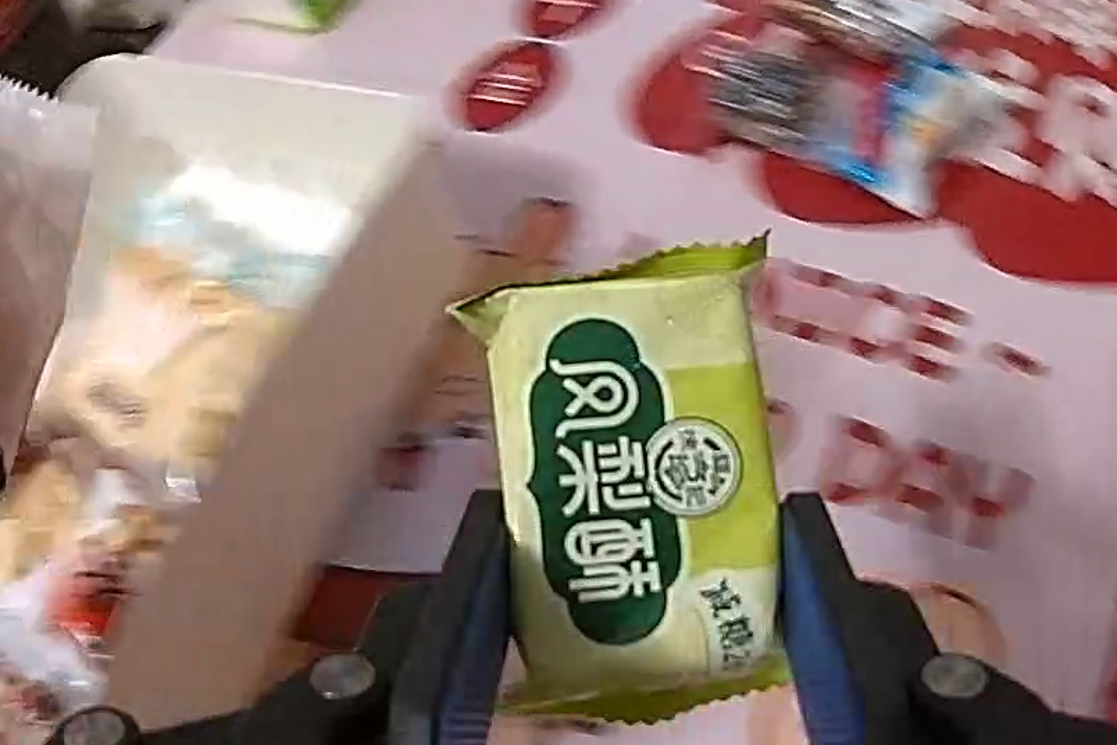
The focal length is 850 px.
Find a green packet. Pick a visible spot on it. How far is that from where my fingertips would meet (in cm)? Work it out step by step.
Where the fingertips would meet: pixel (652, 526), depth ~ 12.9 cm
Green packet: pixel (623, 380), depth ~ 11.6 cm
Ahead = object depth - fingertip depth = 11.6 - 12.9 = -1.3 cm
Right of the fingertips ~ -0.4 cm
Down from the fingertips ~ -2.5 cm
Distance = sqrt(ahead**2 + right**2 + down**2) = sqrt((-1.3)**2 + (-0.4)**2 + (-2.5)**2) = 2.8 cm
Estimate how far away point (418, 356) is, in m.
0.32
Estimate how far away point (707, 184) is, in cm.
35.7
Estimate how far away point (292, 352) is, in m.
0.25
